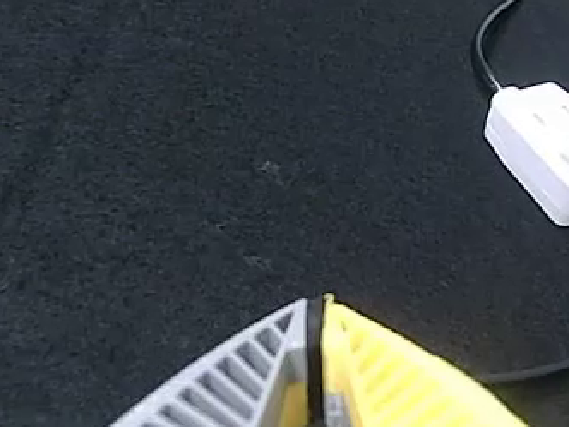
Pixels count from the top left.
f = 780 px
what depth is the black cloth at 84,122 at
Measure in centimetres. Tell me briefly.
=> The distance from the camera to the black cloth at 84,122 is 24.7 centimetres.
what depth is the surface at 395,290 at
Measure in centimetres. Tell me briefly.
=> The distance from the camera to the surface at 395,290 is 21.1 centimetres.
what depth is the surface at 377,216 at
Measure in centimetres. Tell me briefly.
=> The distance from the camera to the surface at 377,216 is 23.1 centimetres.
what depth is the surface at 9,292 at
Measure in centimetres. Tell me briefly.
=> The distance from the camera to the surface at 9,292 is 20.0 centimetres.
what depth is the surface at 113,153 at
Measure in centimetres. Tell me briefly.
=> The distance from the camera to the surface at 113,153 is 23.9 centimetres.
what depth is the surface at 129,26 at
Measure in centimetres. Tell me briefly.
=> The distance from the camera to the surface at 129,26 is 28.7 centimetres.
